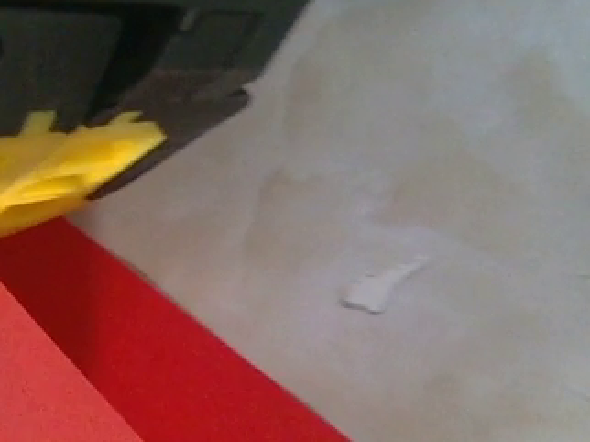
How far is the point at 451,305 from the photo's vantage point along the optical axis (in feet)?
0.45

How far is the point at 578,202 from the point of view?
13.8 centimetres

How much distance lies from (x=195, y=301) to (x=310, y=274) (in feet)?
0.08

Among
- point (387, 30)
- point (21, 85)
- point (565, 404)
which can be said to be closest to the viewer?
point (21, 85)

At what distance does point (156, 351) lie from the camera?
5.28 inches

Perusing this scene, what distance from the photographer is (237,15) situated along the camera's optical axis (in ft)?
0.24

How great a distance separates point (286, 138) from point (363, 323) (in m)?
0.04

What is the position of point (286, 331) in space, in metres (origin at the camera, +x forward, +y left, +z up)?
(0.138, 0.002, -0.021)

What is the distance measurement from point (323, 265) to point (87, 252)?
0.05 meters

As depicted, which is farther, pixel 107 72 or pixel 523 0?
pixel 523 0

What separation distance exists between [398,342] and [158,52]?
0.08 meters

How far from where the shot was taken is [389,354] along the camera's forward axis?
0.443ft

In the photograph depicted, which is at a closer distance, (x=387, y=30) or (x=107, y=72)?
(x=107, y=72)

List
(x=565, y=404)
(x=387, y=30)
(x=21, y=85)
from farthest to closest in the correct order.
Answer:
(x=387, y=30), (x=565, y=404), (x=21, y=85)

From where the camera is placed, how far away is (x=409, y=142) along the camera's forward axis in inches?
5.68

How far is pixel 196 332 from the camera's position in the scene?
139mm

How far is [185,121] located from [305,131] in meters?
0.06

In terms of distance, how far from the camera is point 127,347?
13.3cm

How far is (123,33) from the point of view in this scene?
71mm

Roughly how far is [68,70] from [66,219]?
8.5 centimetres

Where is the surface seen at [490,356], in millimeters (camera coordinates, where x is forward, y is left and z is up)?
(133, -35, -25)

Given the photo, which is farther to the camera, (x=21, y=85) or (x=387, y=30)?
(x=387, y=30)

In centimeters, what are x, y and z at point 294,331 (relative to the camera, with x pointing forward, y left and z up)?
(13.8, 0.0, -2.1)
